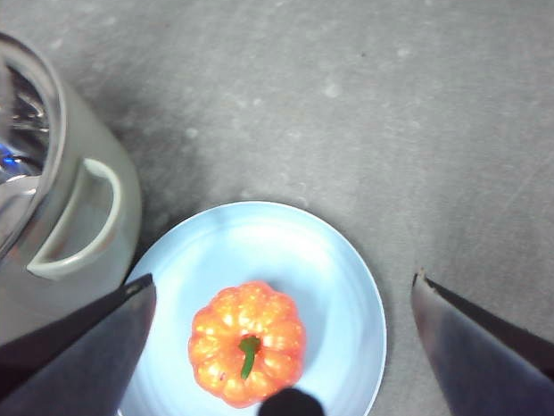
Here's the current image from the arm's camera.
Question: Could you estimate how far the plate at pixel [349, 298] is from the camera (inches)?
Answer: About 12.2 in

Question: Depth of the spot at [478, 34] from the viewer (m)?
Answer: About 0.417 m

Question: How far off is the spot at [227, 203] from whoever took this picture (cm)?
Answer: About 35.8 cm

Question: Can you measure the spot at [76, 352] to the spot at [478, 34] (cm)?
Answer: About 47.0 cm

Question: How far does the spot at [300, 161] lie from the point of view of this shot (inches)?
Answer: About 14.6 in

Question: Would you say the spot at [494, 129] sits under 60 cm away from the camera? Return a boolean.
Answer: True

